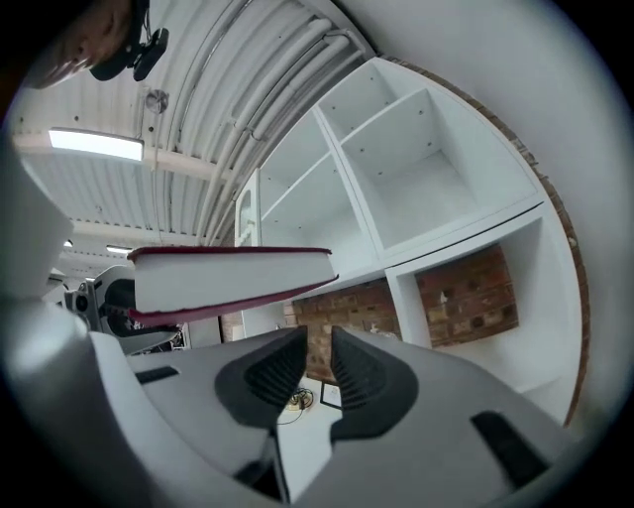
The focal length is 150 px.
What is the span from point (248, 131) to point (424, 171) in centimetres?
140.8

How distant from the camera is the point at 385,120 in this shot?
0.899 feet

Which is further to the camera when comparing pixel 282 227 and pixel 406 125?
pixel 282 227

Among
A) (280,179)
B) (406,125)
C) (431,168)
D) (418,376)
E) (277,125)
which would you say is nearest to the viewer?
(418,376)

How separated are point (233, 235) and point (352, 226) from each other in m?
2.008

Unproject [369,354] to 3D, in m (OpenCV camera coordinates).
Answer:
(0.027, 0.054, 0.069)

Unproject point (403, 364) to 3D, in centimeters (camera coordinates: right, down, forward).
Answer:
(3.9, 5.1, 5.5)

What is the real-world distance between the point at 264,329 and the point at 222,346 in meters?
0.767

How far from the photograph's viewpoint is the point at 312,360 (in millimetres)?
742

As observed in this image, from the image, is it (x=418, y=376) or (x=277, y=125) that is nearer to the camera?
(x=418, y=376)

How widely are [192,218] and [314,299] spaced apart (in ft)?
9.596

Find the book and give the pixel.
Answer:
(229,278)

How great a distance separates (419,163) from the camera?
1.341ft

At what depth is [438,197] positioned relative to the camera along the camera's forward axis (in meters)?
0.373

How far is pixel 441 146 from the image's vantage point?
32.9 cm

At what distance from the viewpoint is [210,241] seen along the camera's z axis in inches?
94.36

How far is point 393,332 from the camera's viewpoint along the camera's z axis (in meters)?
0.485

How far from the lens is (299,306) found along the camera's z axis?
2.782 feet
